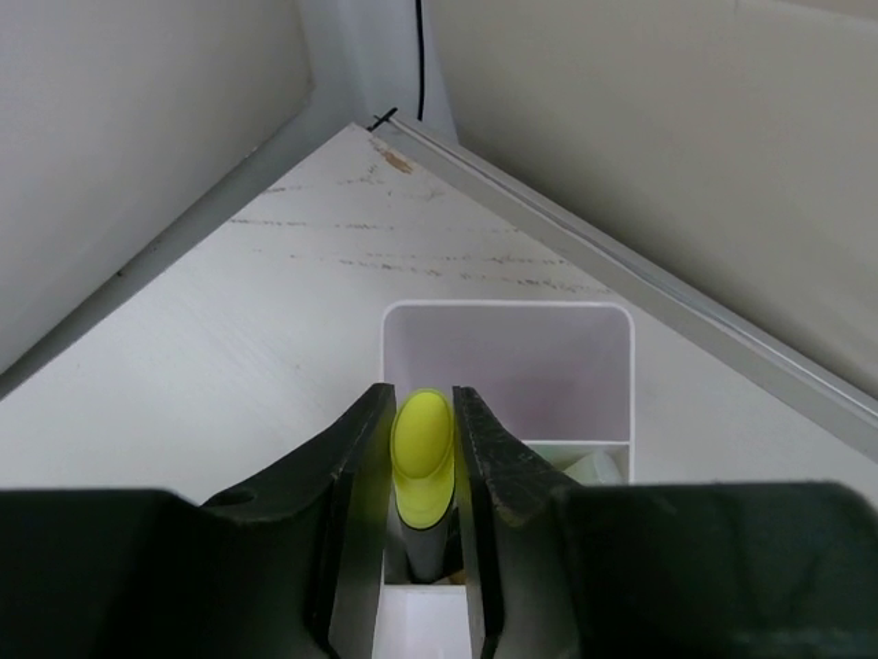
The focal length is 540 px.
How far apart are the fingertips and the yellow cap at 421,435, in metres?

0.023 metres

